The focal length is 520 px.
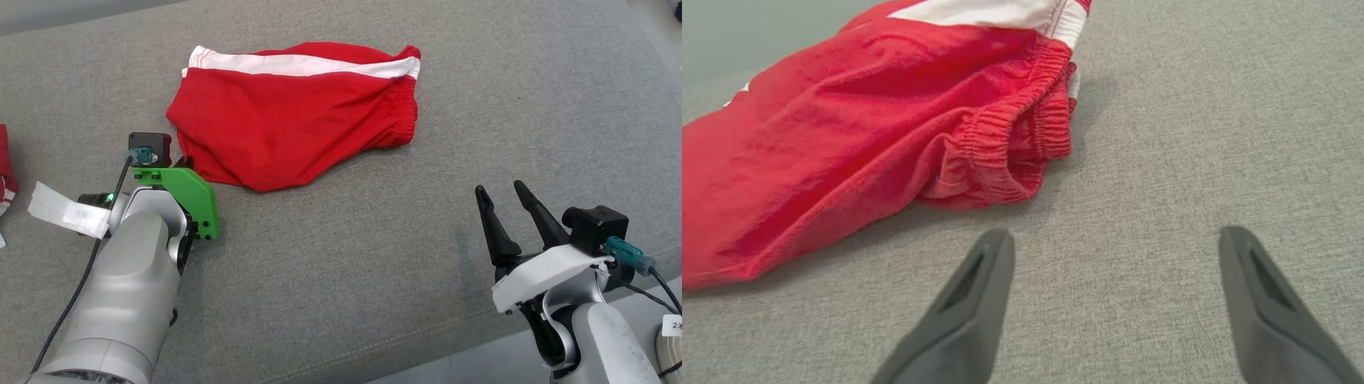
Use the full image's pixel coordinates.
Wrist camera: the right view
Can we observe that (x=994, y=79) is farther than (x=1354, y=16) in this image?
No

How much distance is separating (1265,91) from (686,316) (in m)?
0.319

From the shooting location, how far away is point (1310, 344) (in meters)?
0.072

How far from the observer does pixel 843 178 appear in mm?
251

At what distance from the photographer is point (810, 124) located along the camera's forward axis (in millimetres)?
252

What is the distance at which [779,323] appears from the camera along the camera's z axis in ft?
0.827

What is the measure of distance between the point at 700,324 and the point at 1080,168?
20.0 cm

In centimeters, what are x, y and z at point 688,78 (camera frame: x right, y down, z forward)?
(-51.2, -17.5, 86.3)

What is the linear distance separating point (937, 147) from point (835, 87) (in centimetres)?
5.6

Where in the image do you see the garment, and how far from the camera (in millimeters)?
(848, 130), 253 millimeters

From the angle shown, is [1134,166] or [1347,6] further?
[1347,6]

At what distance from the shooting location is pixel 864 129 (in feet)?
0.827

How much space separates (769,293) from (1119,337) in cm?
17.4

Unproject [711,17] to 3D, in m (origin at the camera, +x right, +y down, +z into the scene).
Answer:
(-0.439, -0.247, 0.790)

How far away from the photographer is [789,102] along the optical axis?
0.829 ft

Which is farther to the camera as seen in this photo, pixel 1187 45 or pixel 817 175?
pixel 1187 45

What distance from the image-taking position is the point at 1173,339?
0.189 meters

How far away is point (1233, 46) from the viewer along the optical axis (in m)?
0.301
